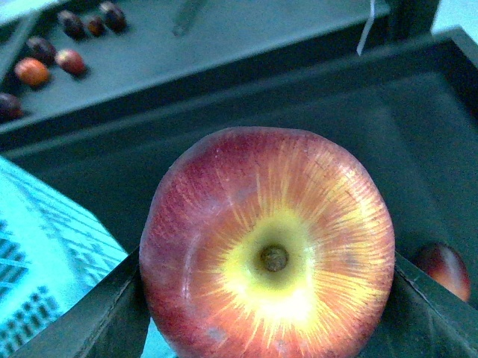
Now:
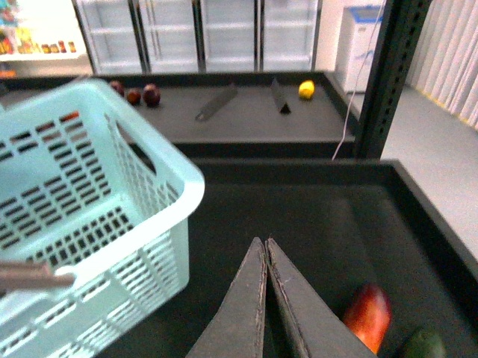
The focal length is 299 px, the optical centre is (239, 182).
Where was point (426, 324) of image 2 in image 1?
out of view
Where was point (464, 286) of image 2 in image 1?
out of view
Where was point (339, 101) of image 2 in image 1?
out of view
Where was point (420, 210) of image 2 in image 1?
out of view
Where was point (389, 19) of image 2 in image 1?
out of view
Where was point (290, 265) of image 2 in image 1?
on the gripper
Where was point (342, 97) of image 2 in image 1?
out of view
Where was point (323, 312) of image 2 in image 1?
on the gripper
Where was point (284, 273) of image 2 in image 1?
on the gripper
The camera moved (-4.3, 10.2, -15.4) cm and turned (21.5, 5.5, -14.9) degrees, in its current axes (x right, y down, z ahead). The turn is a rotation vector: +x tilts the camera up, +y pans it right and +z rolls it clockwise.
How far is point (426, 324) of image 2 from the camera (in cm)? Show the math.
Match in image 1: out of view, so can't triangulate
Depth: about 48.3 cm
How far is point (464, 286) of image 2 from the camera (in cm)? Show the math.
Match in image 1: out of view, so can't triangulate
Depth: about 50.2 cm
